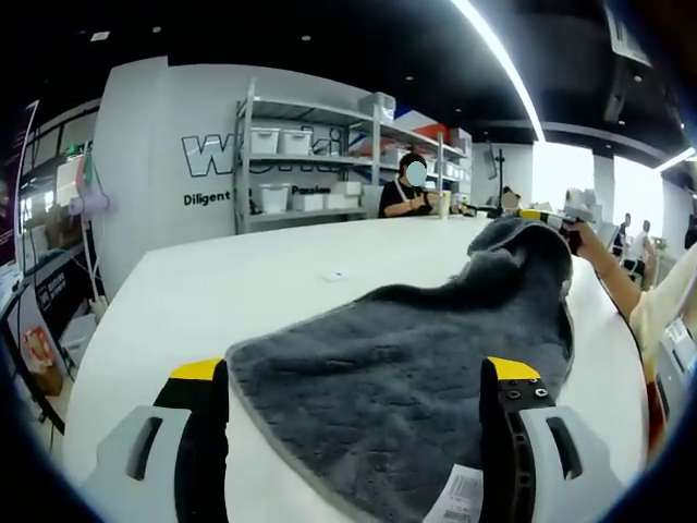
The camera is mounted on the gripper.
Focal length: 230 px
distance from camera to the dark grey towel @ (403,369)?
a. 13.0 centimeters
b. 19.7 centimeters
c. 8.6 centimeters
b.
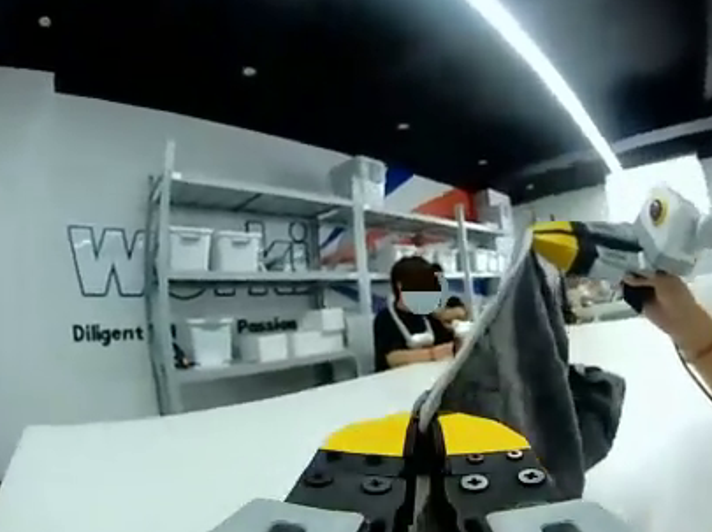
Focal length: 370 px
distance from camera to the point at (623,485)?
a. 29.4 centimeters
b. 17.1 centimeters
a.
